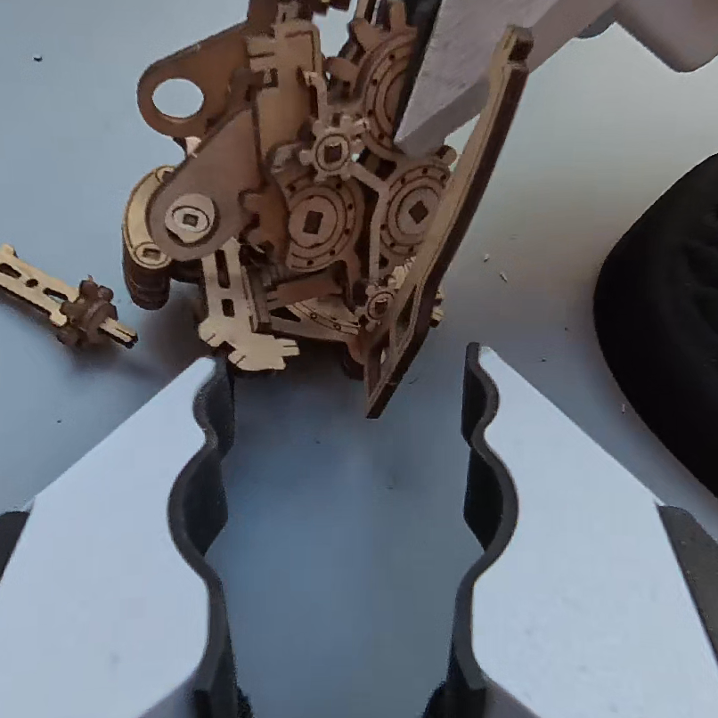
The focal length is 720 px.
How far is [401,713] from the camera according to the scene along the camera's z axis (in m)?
0.142

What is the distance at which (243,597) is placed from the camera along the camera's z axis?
146mm

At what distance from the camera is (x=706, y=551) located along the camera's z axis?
0.084m

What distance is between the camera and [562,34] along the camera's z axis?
122 mm

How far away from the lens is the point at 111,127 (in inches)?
7.68

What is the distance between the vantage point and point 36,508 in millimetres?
92

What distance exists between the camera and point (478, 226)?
0.210m
